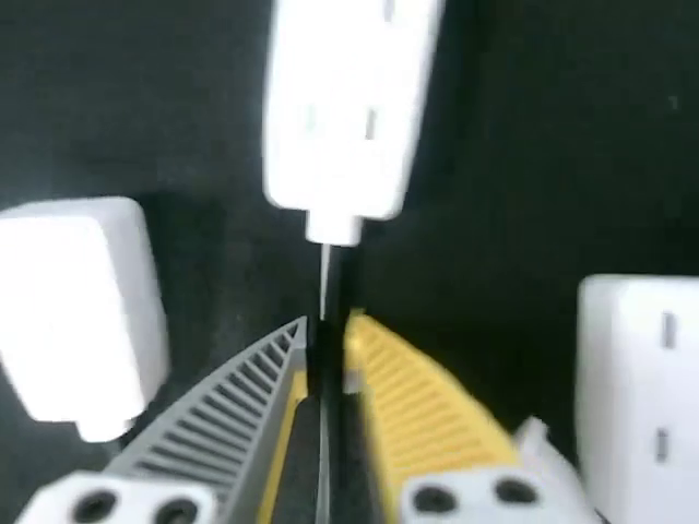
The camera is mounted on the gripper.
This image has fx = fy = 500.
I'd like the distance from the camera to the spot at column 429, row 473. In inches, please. 3.0 inches
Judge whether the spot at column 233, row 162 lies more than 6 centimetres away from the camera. Yes
